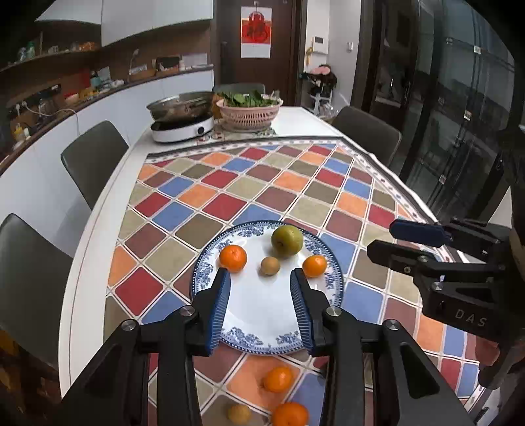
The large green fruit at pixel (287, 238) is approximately five centimetres in width.
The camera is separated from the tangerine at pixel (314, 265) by twenty-eight centimetres.
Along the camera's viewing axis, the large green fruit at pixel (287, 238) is twenty-nine centimetres out.
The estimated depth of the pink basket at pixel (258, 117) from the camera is sixty-two centimetres.
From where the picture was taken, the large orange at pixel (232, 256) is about twenty-eight centimetres away.
